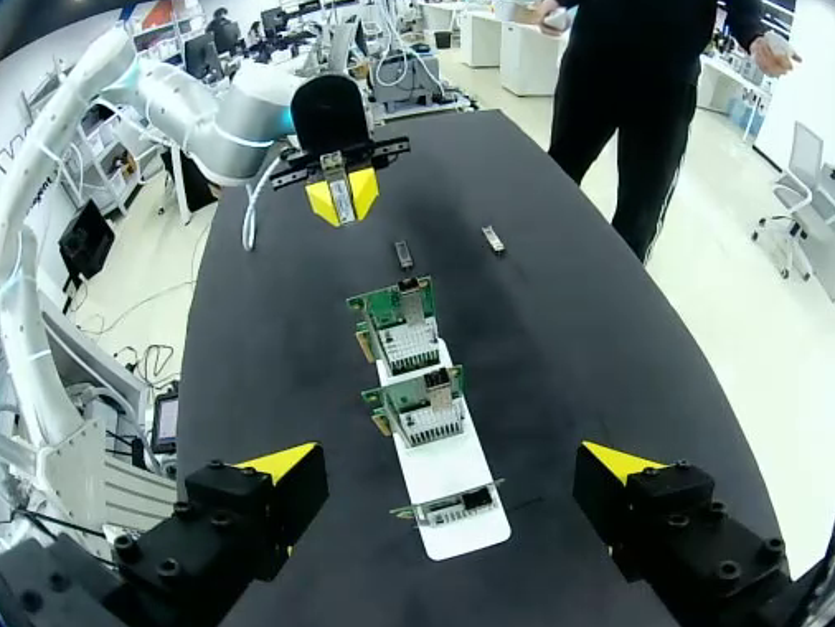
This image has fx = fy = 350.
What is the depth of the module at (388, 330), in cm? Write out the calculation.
Real size ≈ 6.5 cm
Edges: (359, 338), (434, 318)
Apparent size = sqrt((434 - 359)^2 + (338 - 318)^2) = 78 px
Distance = focal length * real size / apparent size = 350 * 6.5 / 78 = 29.2 cm
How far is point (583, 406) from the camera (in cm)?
34.6
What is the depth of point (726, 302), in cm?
133.9
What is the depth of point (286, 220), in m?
0.53
